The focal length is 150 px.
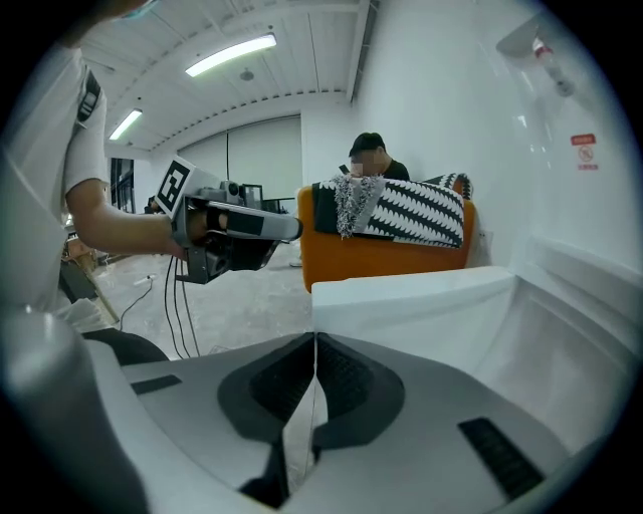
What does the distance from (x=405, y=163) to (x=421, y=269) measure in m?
0.895

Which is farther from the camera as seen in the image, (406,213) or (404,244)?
(404,244)

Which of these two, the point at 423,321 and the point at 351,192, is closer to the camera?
the point at 423,321

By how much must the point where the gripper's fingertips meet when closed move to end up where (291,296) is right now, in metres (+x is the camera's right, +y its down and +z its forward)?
(-0.146, 0.165, 0.732)

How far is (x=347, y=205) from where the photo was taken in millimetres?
416

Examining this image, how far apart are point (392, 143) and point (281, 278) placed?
148.4cm

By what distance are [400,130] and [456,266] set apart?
1.118 meters

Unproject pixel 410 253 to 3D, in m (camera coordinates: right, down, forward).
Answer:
(0.315, -0.017, 0.476)

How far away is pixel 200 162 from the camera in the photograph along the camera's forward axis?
2782mm

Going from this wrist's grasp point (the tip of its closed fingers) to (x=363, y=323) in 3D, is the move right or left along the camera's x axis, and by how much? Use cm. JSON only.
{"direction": "right", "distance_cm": 3.9}

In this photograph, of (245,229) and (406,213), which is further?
(406,213)

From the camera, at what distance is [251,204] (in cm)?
267.9

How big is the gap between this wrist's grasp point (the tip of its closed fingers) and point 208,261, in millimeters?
148

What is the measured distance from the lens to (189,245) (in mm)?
140

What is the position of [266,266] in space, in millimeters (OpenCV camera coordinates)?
(-464, 73, 1308)

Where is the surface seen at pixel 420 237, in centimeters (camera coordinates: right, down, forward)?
(30.8, -6.4, 40.8)

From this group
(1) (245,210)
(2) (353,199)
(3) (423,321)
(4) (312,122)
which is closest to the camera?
(3) (423,321)

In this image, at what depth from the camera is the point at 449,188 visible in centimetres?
47.7

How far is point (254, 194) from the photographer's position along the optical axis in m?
2.661

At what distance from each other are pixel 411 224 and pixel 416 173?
69.8 cm

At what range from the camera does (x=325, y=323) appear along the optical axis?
10.5cm

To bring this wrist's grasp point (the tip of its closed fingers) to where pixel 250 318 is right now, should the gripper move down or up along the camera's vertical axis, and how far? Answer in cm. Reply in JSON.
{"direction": "down", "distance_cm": 23.2}

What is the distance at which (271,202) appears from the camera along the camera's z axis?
2902mm

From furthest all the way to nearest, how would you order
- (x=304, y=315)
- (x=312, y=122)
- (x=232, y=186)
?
(x=312, y=122), (x=304, y=315), (x=232, y=186)

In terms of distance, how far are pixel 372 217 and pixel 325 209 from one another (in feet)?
0.470

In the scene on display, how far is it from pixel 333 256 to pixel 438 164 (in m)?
0.747

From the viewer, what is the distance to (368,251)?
0.484m
